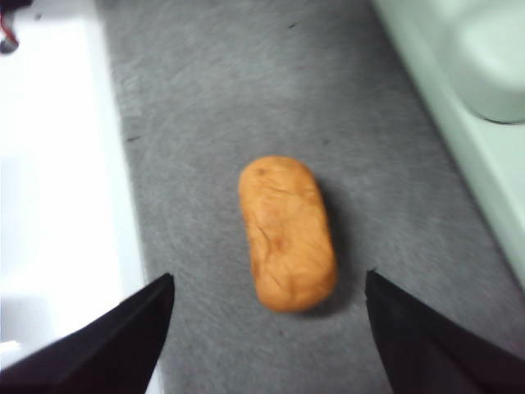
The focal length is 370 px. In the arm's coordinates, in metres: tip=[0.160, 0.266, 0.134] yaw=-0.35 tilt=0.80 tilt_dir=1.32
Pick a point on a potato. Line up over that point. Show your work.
Potato: at (294, 268)
Going straight down, the gripper lands at: (283, 310)
Error right in the picture ≈ 0.006 m
Error up in the picture ≈ 0.019 m
Picture right, in the arm's axes = (cos(yaw), sin(yaw)) = (cos(-0.35), sin(-0.35)) = (0.939, -0.343)
Picture up, in the arm's axes = (-sin(yaw), cos(yaw)) = (0.343, 0.939)
Move = error right · picture right + error up · picture up = 0.006 · (0.939, -0.343) + 0.019 · (0.343, 0.939) = (0.012, 0.016) m
Target = tip + move = (0.160, 0.266) + (0.012, 0.016) = (0.172, 0.282) m
Length of the move = √(0.012² + 0.016²) = 0.02000 m
Lined up to begin with (within 0.02 m)? 0.02000 ≥ 0.02, so no
